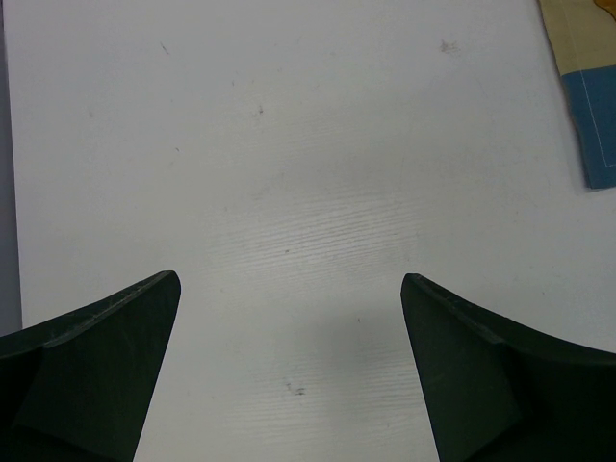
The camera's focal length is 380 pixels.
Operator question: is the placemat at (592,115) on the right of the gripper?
Yes.
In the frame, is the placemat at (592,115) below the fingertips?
No.
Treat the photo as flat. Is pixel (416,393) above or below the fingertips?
Below.
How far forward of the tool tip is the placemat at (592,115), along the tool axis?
Approximately 8.4 in.
